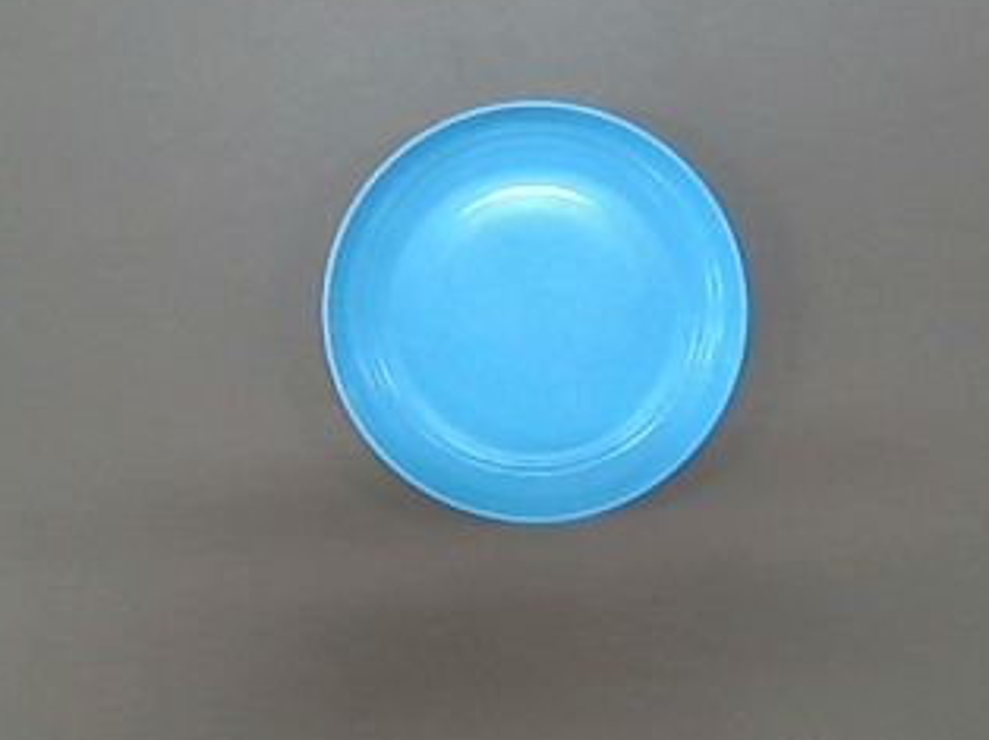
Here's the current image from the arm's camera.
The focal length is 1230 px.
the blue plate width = 19.8 cm
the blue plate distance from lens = 58.4 cm
